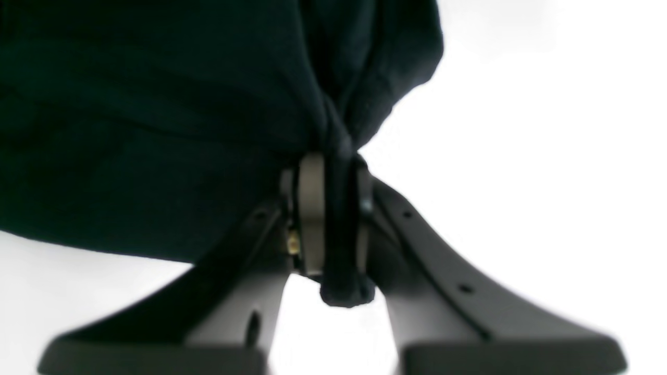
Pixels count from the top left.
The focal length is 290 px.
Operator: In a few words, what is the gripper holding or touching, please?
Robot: A dark piece of cloth
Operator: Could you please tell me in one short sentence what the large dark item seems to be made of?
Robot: It seems to be made of soft fabric.
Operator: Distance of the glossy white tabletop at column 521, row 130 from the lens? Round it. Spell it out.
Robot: thirteen centimetres
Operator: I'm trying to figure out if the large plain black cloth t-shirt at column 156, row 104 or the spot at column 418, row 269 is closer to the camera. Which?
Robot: the spot at column 418, row 269
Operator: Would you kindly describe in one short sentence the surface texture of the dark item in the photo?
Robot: It has soft folds and creases, with no printed pattern in view.
